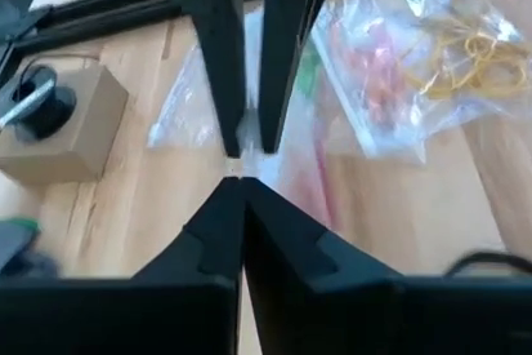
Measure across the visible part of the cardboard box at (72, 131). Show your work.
Actual size ≈ 13.8 cm
Endpoints: (23, 182), (119, 84)
Apparent size = √((119 − 23)² + (182 − 84)²) = 137 px
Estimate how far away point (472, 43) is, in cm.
33.4
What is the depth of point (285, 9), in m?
0.121
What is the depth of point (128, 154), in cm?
40.5
